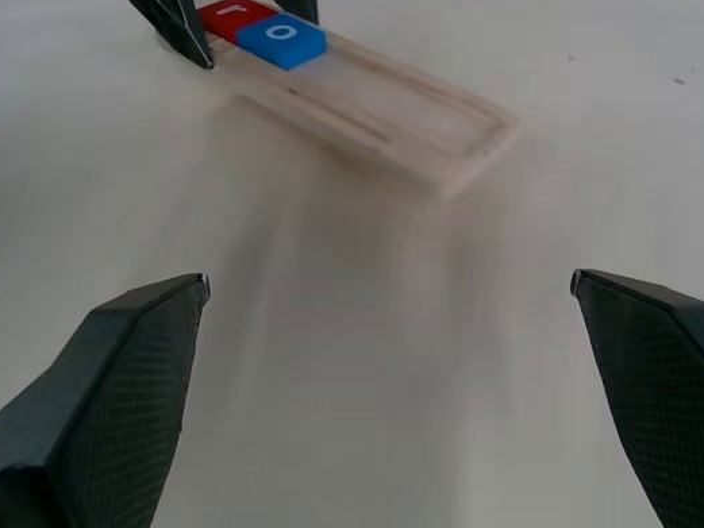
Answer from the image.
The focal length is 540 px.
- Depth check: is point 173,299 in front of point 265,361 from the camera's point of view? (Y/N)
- Y.
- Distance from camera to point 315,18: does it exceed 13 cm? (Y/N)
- Y.
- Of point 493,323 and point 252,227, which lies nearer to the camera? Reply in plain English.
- The nearer to the camera, of point 493,323 and point 252,227, is point 493,323.
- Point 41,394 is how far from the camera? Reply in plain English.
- The depth at point 41,394 is 6.3 cm.
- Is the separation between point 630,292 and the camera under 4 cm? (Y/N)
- N.
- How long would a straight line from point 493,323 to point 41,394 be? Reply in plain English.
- Going straight from point 493,323 to point 41,394 covers 15.4 cm.
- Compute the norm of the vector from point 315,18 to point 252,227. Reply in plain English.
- The distance of point 315,18 from point 252,227 is about 12.4 cm.
